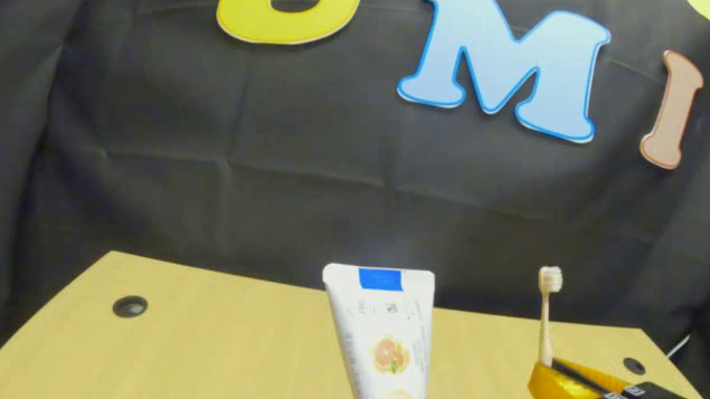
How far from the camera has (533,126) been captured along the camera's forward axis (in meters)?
0.654

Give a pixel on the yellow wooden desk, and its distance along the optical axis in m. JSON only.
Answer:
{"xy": [159, 392], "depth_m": 0.330}

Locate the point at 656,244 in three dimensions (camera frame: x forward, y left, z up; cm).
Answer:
(66.1, -75.6, -8.3)

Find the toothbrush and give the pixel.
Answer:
[542,336]

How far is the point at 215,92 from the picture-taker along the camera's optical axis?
686mm

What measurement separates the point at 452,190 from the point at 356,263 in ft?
0.873

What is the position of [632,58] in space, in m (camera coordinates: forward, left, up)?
(0.581, -0.605, 0.419)

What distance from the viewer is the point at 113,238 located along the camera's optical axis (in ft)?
2.580

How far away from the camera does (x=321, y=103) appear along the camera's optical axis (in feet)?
2.246

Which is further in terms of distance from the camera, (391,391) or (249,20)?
(249,20)

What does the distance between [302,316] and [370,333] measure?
1.660ft

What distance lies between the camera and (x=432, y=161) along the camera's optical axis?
0.690 m

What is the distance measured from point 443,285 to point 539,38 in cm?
65.5

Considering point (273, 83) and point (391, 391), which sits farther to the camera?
point (273, 83)

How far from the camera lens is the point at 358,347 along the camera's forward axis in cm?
10.2

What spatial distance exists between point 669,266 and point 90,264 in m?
1.618

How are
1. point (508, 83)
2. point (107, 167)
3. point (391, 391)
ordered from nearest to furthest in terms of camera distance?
point (391, 391) < point (508, 83) < point (107, 167)

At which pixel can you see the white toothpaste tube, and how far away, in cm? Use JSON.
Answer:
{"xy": [385, 354], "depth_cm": 10.1}

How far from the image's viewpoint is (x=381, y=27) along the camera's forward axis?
0.639m

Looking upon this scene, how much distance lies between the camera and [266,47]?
0.659 meters
